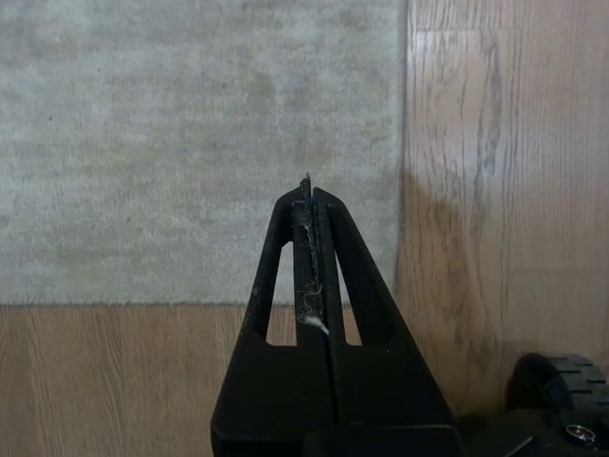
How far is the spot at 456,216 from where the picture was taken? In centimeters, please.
59.8
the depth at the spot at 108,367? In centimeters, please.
60.3
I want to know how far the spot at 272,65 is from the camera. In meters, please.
0.553
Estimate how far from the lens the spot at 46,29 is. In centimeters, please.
53.1
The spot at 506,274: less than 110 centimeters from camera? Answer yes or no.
Yes
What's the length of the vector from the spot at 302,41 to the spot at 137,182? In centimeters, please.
26.5
